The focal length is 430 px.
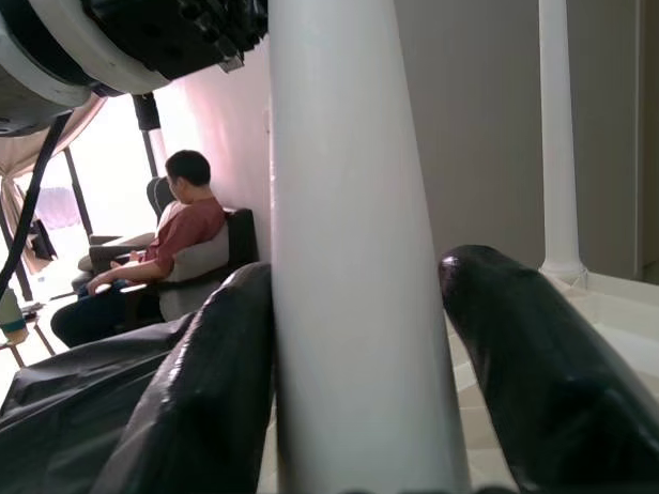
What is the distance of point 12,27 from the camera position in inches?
5.34

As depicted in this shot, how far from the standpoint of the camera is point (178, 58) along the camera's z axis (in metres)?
0.160

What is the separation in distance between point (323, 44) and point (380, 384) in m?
0.070

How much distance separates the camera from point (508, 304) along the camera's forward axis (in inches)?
2.75

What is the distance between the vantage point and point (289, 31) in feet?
0.312

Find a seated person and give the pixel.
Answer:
(165, 259)

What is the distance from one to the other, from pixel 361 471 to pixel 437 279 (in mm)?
38

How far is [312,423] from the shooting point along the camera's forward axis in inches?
2.82

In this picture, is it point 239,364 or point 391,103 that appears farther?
point 391,103

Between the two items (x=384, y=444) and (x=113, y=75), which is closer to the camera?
(x=384, y=444)

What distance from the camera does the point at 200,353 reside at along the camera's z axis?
0.065 meters

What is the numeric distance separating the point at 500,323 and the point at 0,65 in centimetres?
17.0

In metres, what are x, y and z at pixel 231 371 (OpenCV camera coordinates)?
(-0.014, 0.018, 0.063)

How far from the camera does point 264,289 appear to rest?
0.084m

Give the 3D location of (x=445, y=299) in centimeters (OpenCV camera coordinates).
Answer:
(2.4, 1.1, 9.0)

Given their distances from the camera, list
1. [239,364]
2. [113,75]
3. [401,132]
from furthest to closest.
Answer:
[113,75], [401,132], [239,364]

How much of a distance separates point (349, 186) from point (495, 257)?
0.033 meters

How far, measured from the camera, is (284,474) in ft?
0.244
